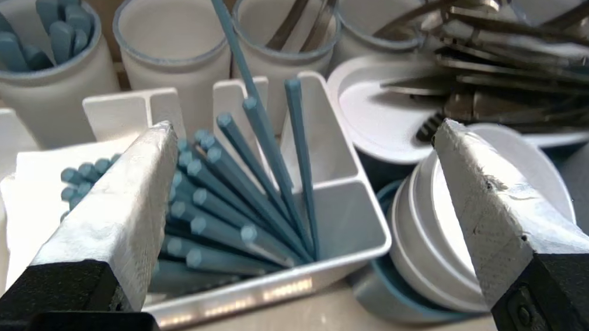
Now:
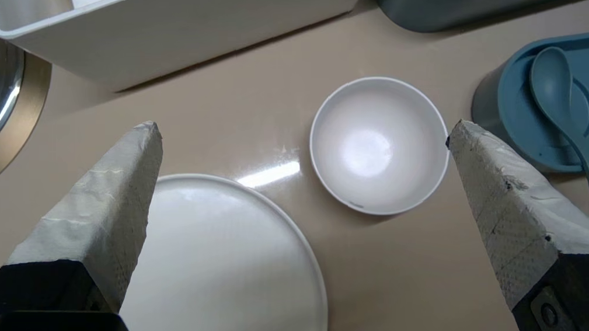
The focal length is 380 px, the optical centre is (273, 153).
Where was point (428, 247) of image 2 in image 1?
out of view
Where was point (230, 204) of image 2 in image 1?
out of view
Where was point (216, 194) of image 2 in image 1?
out of view
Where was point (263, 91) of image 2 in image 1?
out of view
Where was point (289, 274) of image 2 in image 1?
out of view
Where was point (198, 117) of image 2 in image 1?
out of view
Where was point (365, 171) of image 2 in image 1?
out of view
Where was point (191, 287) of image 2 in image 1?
out of view
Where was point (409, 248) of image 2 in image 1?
out of view
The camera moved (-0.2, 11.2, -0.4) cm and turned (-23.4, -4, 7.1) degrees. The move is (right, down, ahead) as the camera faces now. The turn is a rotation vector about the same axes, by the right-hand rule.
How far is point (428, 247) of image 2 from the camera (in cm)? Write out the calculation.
In image 1: out of view, so can't triangulate
Estimated depth ≈ 38.9 cm
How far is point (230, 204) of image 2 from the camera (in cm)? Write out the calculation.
In image 1: out of view, so can't triangulate
Estimated depth ≈ 39.3 cm
